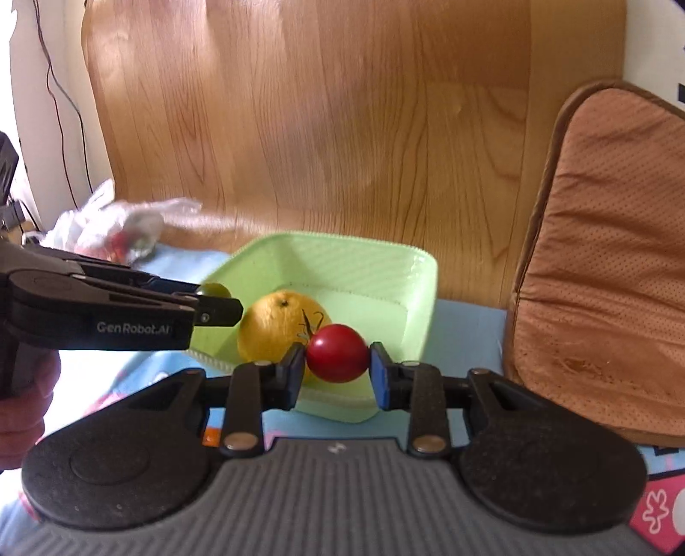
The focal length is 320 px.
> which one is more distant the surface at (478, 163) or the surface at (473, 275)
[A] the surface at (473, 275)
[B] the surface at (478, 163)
A
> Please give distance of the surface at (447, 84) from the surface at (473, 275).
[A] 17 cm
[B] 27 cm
A
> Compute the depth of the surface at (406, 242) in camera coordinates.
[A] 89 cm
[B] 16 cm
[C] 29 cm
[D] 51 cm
C
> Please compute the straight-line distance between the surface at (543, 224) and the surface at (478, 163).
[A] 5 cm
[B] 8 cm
B
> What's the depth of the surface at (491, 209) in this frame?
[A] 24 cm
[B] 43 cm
A
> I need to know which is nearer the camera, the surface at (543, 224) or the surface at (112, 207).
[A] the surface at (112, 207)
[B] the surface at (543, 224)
B
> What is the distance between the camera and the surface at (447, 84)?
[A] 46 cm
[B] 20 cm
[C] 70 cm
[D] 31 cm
B
